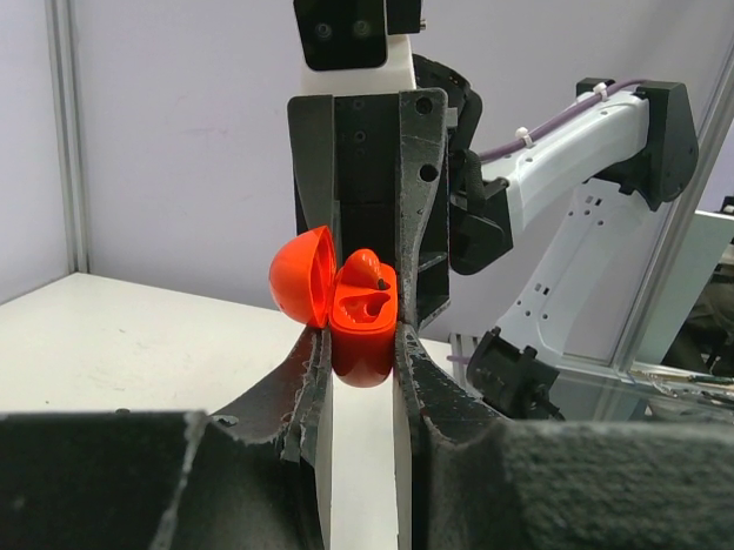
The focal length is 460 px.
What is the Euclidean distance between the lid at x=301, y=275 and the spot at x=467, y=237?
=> Estimated: 21.6cm.
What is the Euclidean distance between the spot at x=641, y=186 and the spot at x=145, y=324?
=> Estimated: 68.2cm.
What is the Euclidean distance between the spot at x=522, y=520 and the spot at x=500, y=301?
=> Estimated: 81.2cm.
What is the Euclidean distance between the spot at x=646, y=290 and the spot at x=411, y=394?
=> Estimated: 79.2cm.
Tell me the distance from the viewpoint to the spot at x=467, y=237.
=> Depth: 32.5cm.
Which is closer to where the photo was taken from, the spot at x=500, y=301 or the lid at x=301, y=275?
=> The nearer one is the lid at x=301, y=275.
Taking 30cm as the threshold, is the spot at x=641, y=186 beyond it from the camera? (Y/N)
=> Y
